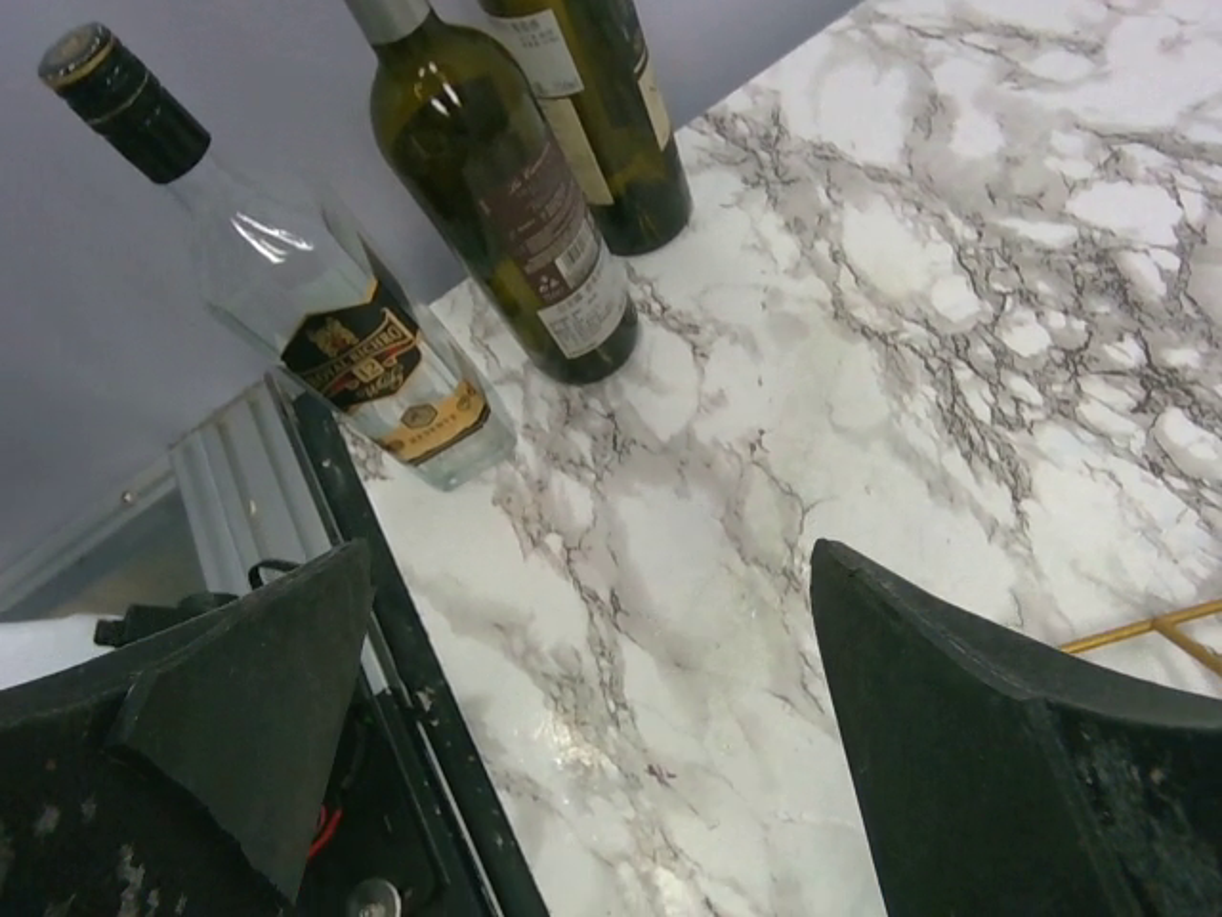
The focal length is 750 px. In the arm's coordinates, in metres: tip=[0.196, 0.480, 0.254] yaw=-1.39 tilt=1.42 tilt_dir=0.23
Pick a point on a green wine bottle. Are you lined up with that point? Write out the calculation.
Green wine bottle: pixel (583, 56)
Going straight down, the gripper lands at: (761, 759)
Gap right in the picture ≈ -0.032 m
Gap up in the picture ≈ 0.312 m
Picture right, in the arm's axes = (cos(yaw), sin(yaw)) = (cos(-1.39), sin(-1.39)) = (0.180, -0.984)
Picture up, in the arm's axes = (-sin(yaw), cos(yaw)) = (0.984, 0.180)
Move = gap right × picture right + gap up × picture up = -0.032 × (0.180, -0.984) + 0.312 × (0.984, 0.180) = (0.301, 0.088) m
Target = tip + move = (0.196, 0.480) + (0.301, 0.088) = (0.497, 0.568) m
Length of the move = √(0.301² + 0.088²) = 0.314 m
Lined up (within 0.02 m)? 0.314 ≥ 0.02, so no
